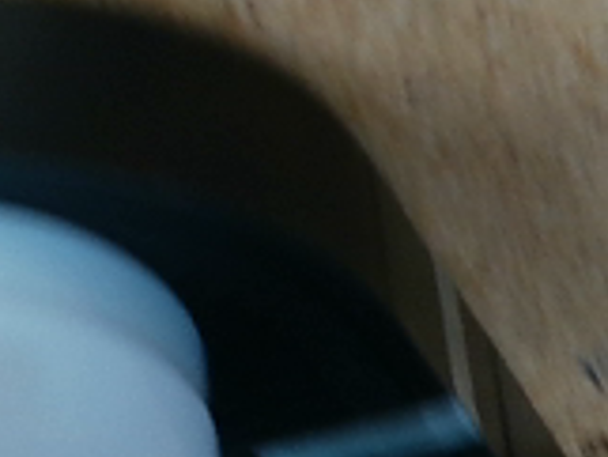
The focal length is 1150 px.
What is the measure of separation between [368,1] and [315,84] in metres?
0.01

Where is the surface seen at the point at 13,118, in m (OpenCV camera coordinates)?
(-0.032, -0.012, 0.126)

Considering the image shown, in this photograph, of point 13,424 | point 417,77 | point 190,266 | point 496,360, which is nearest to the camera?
point 13,424

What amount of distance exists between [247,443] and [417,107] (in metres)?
0.06

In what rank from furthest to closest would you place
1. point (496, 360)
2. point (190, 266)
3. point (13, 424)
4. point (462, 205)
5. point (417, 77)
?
point (496, 360)
point (462, 205)
point (417, 77)
point (190, 266)
point (13, 424)

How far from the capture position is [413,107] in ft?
0.53

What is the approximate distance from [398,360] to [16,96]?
0.06 m

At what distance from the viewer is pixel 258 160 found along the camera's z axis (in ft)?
0.46

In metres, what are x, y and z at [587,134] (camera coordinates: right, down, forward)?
(0.040, -0.013, 0.168)

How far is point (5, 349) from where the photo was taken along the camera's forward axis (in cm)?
11.8

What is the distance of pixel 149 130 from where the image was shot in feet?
0.43

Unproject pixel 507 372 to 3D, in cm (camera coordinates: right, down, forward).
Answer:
(3.7, 2.6, 21.0)

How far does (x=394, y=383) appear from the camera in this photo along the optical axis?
160 millimetres

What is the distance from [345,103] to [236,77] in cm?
2.1

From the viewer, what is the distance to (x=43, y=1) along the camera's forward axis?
13.8 cm

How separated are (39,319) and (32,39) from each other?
0.03m

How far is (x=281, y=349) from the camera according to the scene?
0.498ft

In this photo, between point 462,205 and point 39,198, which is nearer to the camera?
point 39,198

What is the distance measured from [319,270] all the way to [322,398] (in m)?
0.03

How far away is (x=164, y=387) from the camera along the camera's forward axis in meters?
0.13

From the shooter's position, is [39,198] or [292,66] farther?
[292,66]

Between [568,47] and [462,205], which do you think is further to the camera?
[462,205]

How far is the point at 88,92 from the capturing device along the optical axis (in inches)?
5.17
